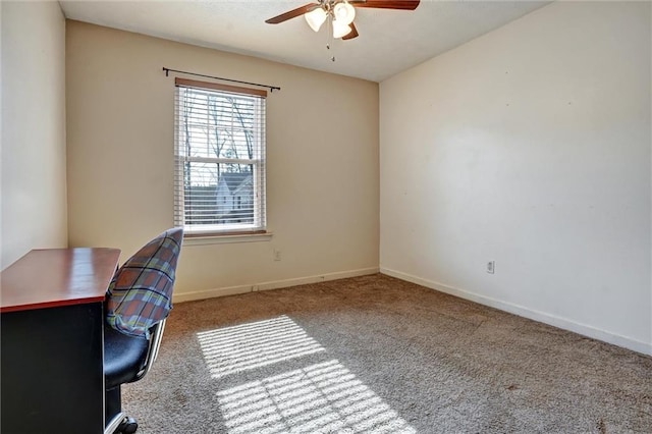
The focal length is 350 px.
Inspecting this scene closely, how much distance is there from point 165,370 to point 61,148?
6.40 feet

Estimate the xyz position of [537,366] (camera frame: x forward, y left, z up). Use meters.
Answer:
(2.06, -1.26, -0.89)

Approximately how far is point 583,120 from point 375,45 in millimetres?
1871

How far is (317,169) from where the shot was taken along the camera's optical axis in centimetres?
402

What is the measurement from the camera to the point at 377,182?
175 inches

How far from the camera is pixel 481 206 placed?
326cm

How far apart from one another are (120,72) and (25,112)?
132 cm

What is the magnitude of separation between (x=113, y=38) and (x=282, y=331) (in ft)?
9.41

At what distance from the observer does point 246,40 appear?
320 cm

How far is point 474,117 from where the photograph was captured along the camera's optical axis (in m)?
3.29

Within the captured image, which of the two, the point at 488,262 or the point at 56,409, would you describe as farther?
the point at 488,262

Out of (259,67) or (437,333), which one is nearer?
(437,333)

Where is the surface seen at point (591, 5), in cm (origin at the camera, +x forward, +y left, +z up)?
(242, -186, 148)

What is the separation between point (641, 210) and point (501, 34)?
1.80 metres

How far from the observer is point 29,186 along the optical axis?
6.44 ft

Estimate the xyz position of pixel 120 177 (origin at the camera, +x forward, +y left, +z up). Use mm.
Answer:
(3055, 1810, 346)

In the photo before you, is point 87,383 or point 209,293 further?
point 209,293

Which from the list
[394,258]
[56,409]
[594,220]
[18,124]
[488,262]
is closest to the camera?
[56,409]

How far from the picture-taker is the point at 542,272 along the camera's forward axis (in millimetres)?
2795

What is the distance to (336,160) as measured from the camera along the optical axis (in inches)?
163

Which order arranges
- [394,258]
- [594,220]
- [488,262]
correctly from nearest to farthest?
1. [594,220]
2. [488,262]
3. [394,258]

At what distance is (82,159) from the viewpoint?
9.53ft

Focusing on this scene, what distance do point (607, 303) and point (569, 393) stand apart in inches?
40.1
